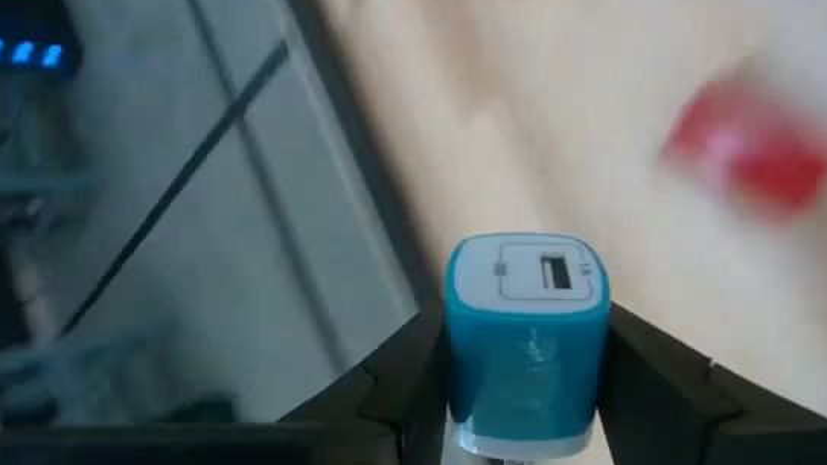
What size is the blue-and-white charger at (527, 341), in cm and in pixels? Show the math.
Physical size ~ 4.3 cm
Edges: (527, 234), (527, 461)
Size in pixels = 461 - 234 = 227 px
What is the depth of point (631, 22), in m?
0.24
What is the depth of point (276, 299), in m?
2.10
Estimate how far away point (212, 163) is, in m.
2.23
